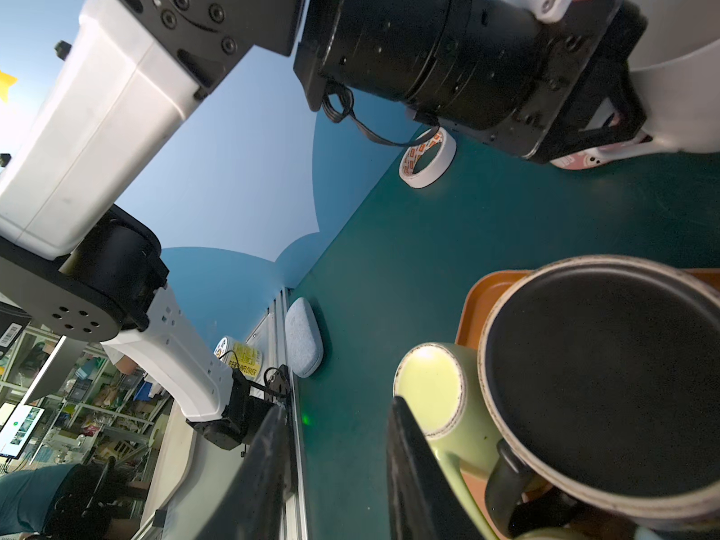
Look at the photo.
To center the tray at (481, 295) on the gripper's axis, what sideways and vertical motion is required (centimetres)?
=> 16.9 cm right, 9.6 cm down.
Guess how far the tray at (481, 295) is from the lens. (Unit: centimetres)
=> Around 31.4 cm.
